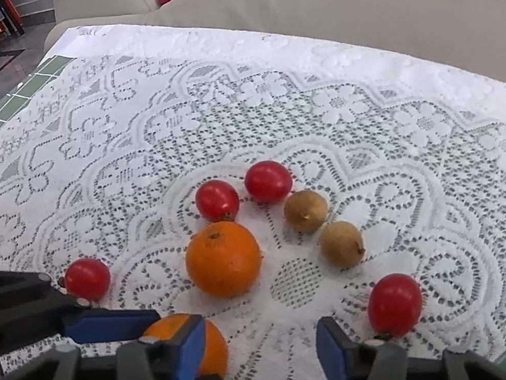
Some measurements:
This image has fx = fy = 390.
> If a sheet were pulled sideways across the picture so it covered the brown fruit @ (341, 241) before the orange @ (221, 254), which side would it come from, right or left?
[1] left
[2] right
2
> Going from the bottom of the image toward the top, which do you get to later: the red tomato @ (395, 301) or the brown fruit @ (341, 241)?
[1] the red tomato
[2] the brown fruit
2
> If I want to set a napkin beside the orange @ (221, 254) on the side away from the brown fruit @ (341, 241), which side of the orange @ (221, 254) is that in the image, left or right?
[1] left
[2] right
1
